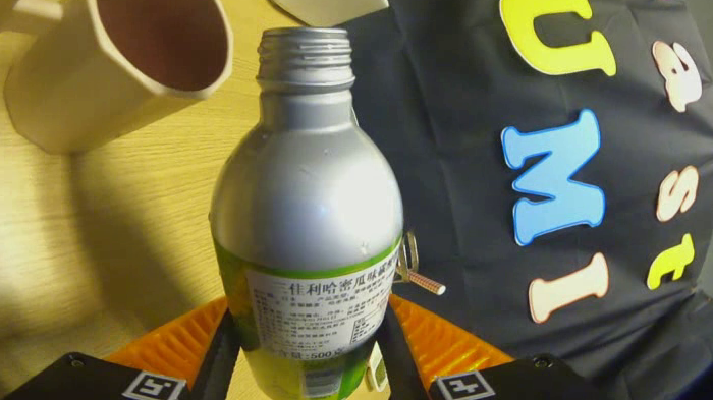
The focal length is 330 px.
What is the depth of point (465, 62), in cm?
69.2
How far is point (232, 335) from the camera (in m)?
0.118
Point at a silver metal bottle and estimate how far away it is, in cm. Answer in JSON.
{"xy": [308, 215], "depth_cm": 8.2}
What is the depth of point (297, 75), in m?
0.083
